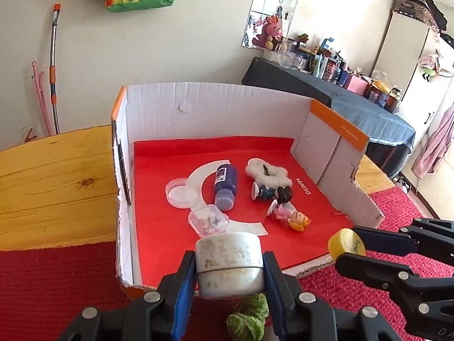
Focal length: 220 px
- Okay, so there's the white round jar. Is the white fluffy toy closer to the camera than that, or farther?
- Farther.
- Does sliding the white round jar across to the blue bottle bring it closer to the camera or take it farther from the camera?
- Farther.
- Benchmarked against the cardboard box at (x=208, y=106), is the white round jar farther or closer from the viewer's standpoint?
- Closer.
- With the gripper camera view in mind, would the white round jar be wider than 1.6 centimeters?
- Yes.
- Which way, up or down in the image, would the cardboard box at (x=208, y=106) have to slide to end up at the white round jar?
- Down.
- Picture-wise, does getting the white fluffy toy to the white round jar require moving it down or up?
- Down.
